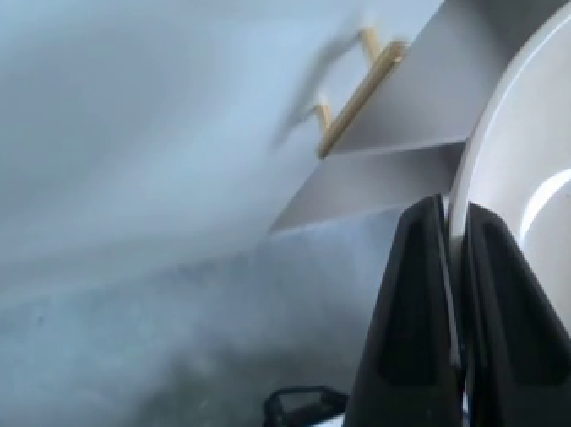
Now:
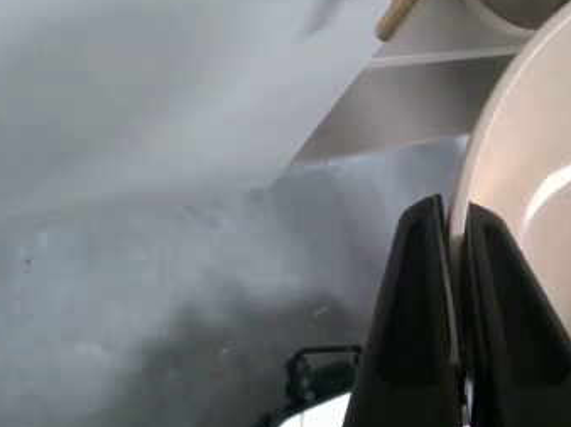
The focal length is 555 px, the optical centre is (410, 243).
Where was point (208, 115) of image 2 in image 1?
[200, 203]
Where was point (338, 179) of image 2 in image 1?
[313, 242]
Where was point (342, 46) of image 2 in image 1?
[299, 154]
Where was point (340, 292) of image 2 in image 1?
[316, 344]
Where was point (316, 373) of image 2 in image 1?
[289, 413]
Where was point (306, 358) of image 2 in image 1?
[280, 399]
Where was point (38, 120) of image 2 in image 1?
[76, 213]
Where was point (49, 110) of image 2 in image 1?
[86, 206]
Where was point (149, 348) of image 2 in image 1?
[144, 395]
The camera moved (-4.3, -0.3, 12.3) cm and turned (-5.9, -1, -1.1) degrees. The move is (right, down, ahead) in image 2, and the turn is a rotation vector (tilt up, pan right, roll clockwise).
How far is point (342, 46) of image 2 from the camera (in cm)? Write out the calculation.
In image 1: (299, 154)
Lens distortion: small
With the camera's turn undone = (299, 154) rotated by (5.9, 1, 1.1) degrees = (309, 93)
Disparity in y = 93 - 46 = 47 px
Pixels from centre = 93 - 243 = -150 px
Depth = (focal length * move down - pixels from centre * move ahead) / disparity = (555 * (-0.3) - (-150) * 12.3) / 47 = (-166.5 - (-1845)) / 47 = 1678.5 / 47 = 35.7 cm
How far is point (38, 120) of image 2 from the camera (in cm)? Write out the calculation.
In image 1: (76, 213)
Lens distortion: small
With the camera's turn undone = (76, 213) rotated by (5.9, 1, 1.1) degrees = (87, 149)
Disparity in x = 87 - 38 = 49 px
Pixels from centre = 87 - 410 = -323 px
Depth = (focal length * move right - pixels from centre * move ahead) / disparity = (555 * (-4.3) - (-323) * 12.3) / 49 = (-2386.5 - (-3972.9)) / 49 = 1586.4 / 49 = 32.4 cm
